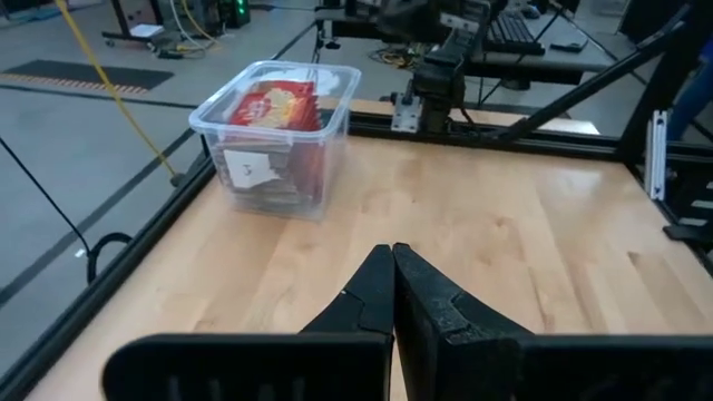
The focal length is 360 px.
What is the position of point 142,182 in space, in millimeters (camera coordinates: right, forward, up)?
(-1201, 1979, 121)

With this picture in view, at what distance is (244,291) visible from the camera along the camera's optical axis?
0.42 meters

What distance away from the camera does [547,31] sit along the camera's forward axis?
1.10 meters

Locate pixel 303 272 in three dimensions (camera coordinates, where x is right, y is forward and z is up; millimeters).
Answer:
(-69, 447, -85)

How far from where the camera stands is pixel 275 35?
429.1cm

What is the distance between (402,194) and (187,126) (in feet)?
7.77

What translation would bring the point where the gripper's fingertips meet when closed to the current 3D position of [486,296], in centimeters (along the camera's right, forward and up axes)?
(14.0, 31.5, -9.1)

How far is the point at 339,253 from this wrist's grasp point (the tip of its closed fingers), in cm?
36.7

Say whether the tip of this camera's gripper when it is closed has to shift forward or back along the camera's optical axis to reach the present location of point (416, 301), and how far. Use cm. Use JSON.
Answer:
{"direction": "back", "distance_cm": 3.6}

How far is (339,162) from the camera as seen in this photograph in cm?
59.4

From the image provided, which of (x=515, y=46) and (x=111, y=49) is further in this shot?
(x=111, y=49)

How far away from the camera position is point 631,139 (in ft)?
2.12

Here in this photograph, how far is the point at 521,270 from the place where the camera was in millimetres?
457

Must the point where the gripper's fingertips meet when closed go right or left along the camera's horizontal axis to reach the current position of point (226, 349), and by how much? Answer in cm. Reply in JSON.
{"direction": "left", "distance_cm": 2.3}

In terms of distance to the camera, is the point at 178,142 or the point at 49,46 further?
the point at 49,46

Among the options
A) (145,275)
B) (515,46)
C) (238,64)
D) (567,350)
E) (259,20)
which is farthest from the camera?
(259,20)

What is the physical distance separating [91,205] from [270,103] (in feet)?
5.88

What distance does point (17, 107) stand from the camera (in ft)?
8.79

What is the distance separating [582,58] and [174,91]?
2.98 meters

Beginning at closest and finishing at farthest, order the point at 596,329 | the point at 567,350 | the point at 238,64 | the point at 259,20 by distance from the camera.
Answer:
the point at 567,350 < the point at 596,329 < the point at 238,64 < the point at 259,20

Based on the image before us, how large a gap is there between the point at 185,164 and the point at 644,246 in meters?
2.19

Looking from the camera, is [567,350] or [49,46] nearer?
[567,350]

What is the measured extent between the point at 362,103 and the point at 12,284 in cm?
161.6

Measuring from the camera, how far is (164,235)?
1.604 ft

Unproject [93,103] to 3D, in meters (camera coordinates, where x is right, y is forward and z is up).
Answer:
(-2.063, 2.763, 0.782)

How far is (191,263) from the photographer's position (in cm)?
45.1
